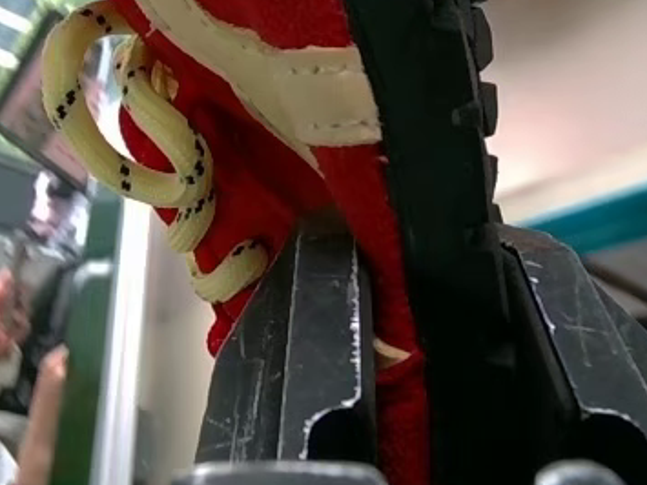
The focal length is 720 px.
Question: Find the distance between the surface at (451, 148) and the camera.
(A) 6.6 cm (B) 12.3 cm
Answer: A

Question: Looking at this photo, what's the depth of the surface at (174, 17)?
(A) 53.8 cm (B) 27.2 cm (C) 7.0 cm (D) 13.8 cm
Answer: C

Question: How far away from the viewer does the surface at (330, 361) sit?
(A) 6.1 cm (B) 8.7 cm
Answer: A

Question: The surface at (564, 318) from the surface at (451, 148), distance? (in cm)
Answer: 1.9 cm.

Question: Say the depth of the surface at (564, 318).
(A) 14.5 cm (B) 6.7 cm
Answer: B

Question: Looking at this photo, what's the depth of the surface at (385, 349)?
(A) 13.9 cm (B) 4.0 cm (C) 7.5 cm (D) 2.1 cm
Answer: C

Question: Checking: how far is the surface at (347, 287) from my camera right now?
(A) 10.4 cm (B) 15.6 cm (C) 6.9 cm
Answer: C

